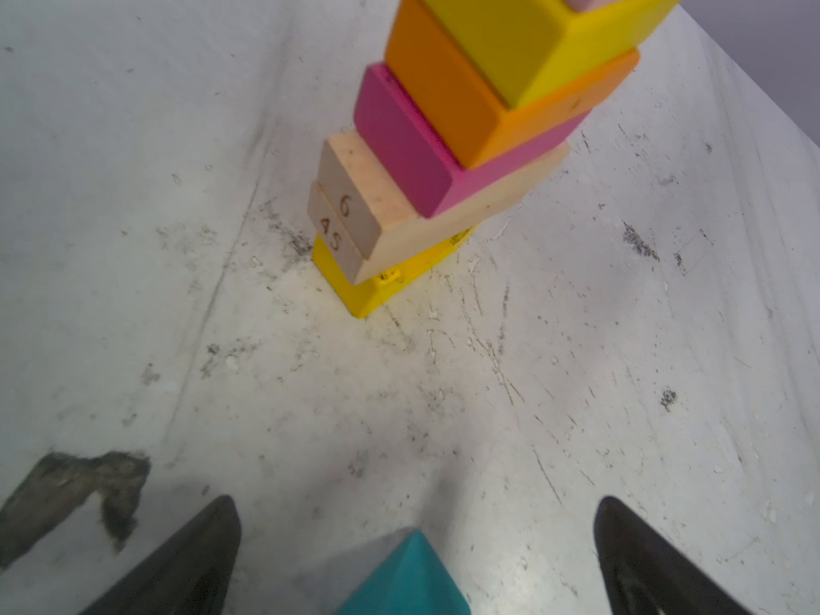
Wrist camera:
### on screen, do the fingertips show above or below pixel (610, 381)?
The fingertips appear below pixel (610, 381) in the image.

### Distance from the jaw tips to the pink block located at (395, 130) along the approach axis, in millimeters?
22 millimeters from the fingertips.

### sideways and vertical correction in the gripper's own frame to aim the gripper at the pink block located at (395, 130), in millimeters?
Move 4 millimeters to the left and 85 millimeters up.

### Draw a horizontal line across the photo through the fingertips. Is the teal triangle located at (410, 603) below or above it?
In the photo, the teal triangle located at (410, 603) is below the fingertips.

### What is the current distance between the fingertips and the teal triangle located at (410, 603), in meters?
Estimated at 0.022 meters.

